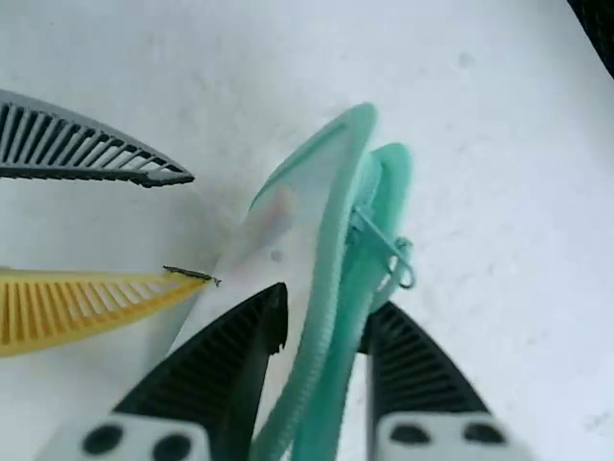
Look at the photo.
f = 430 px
the point at [243, 432] distance from viewpoint: 3.8 inches
dist the point at [32, 380] to the point at [342, 112]: 10.0 inches
the point at [431, 199] depth: 11.7 inches
